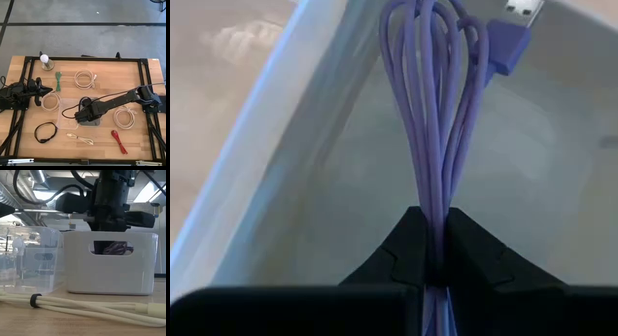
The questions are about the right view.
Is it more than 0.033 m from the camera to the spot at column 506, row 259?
yes
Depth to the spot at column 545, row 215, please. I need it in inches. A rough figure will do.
Approximately 6 in.
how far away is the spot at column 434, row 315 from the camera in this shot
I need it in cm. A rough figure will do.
About 9 cm.
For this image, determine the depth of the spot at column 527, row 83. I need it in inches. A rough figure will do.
Close to 6 in.
